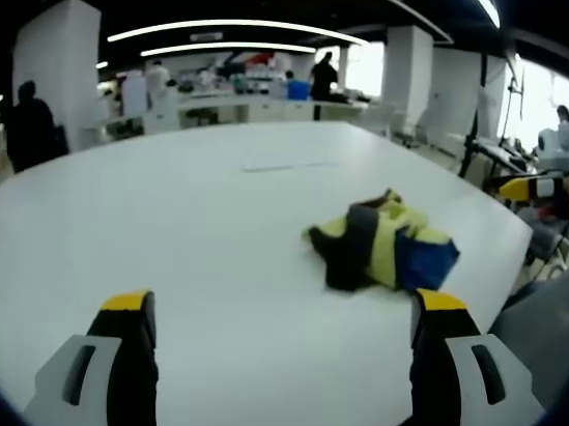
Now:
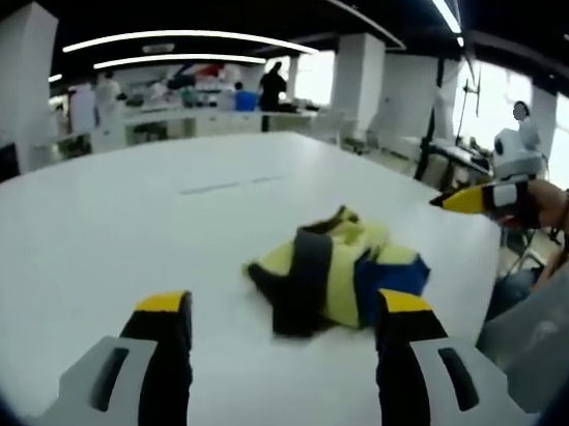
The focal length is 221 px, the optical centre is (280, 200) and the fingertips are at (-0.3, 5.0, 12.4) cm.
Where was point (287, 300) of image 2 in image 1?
[339, 260]
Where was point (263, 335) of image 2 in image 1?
[316, 288]
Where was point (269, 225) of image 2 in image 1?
[324, 202]
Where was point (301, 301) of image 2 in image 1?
[350, 262]
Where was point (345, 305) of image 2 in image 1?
[386, 268]
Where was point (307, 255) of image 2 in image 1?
[357, 225]
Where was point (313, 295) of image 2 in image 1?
[361, 256]
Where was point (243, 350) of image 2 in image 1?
[299, 298]
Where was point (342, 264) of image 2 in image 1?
[385, 234]
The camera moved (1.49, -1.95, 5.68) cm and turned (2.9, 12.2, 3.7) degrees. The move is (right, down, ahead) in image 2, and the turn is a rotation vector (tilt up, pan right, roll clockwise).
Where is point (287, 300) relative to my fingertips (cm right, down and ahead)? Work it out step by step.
Same point in image 1: (339, 260)
Lens distortion: too large to triangulate
Depth ≈ 20.6 cm
Right of the camera ≈ 0.7 cm
Down from the camera ≈ 10.0 cm
Offset = (right, down, depth) - fingertips = (0.7, 10.0, 20.6) - (-0.3, 5.0, 12.4) = (1.0, 5.0, 8.2) cm
If I closed now, would that point be between the fingertips? no
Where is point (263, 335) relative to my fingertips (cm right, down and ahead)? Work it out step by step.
Same point in image 1: (316, 288)
Lens distortion: too large to triangulate
Depth ≈ 19.8 cm
Right of the camera ≈ -1.8 cm
Down from the camera ≈ 14.0 cm
Offset = (right, down, depth) - fingertips = (-1.8, 14.0, 19.8) - (-0.3, 5.0, 12.4) = (-1.5, 9.0, 7.4) cm
If I closed now, would that point be between the fingertips? no
